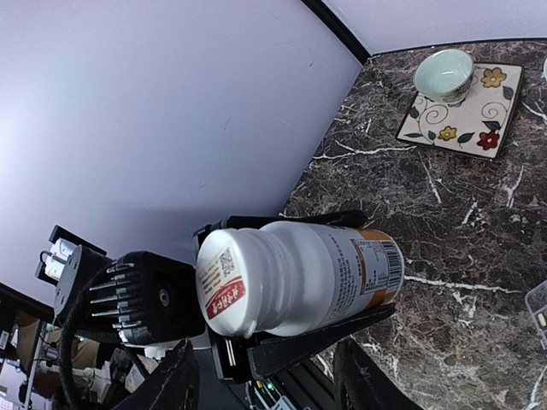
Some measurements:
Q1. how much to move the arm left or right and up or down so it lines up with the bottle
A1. Right by 0.6 centimeters / up by 2.2 centimeters.

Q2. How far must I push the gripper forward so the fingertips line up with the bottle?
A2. Around 1.6 centimeters.

